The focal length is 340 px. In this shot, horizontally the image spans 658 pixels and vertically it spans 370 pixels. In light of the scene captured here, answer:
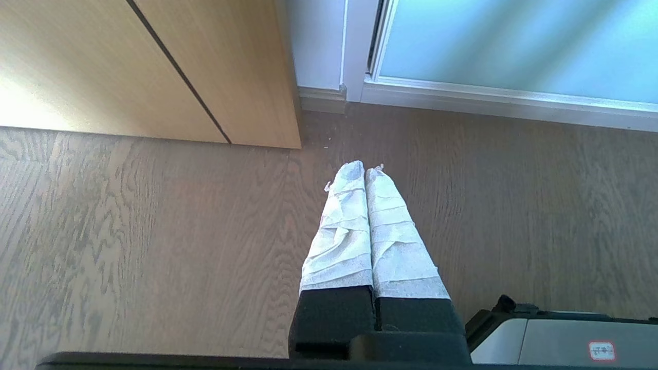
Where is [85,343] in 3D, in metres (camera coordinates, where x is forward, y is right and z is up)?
(0.634, -0.472, -0.297)

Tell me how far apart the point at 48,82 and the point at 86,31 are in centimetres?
20.1

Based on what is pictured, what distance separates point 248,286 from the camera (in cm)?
66.9

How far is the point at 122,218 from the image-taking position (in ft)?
2.280

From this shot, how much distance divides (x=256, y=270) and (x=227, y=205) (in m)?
0.151

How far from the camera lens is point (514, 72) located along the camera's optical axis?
656 millimetres

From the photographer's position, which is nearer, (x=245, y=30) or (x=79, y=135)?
(x=245, y=30)

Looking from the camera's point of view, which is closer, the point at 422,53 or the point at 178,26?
the point at 178,26

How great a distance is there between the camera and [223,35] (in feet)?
1.293

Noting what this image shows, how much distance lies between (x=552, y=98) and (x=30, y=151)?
3.797 ft

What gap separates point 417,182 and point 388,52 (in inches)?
11.00

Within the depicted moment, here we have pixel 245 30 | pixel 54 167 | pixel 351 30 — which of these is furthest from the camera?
pixel 54 167

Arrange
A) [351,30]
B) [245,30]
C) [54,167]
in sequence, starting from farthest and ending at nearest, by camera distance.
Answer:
1. [54,167]
2. [351,30]
3. [245,30]

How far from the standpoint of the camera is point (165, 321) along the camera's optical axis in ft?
2.125

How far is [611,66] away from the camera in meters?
0.608

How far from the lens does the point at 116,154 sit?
0.727m

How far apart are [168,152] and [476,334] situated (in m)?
0.680

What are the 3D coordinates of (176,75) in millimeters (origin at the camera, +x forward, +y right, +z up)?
(484, -224, 166)

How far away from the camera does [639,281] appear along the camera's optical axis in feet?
2.278

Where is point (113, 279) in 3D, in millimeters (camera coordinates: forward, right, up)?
(666, -436, -181)

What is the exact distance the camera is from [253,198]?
71.7 centimetres

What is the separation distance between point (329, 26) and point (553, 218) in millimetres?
621
